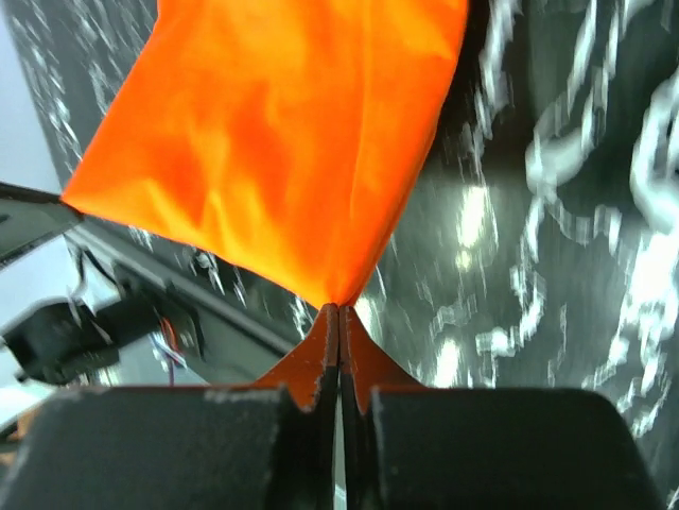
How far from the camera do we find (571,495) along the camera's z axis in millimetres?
29

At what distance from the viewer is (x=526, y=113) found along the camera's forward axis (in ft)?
0.587

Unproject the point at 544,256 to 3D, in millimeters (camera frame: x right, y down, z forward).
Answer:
(96, -1, 197)

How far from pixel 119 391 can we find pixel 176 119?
236mm

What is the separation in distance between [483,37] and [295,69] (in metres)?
0.093

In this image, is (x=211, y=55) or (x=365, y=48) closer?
(x=365, y=48)

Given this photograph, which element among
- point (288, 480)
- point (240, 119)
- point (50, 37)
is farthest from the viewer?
point (50, 37)

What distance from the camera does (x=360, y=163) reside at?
183mm

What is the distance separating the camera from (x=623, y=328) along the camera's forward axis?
0.186m

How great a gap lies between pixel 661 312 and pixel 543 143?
8.7cm

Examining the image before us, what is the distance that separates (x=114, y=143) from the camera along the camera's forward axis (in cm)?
24.1

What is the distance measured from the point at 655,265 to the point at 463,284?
89 millimetres

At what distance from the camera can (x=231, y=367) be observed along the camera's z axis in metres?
0.465

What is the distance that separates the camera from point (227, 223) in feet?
0.680

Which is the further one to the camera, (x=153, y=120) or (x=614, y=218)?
(x=153, y=120)

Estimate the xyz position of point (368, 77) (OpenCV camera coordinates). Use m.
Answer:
(0.012, -0.084, 0.191)

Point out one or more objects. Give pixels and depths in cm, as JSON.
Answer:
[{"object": "orange shirt", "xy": [288, 139], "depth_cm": 20.9}]

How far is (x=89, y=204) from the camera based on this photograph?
237mm
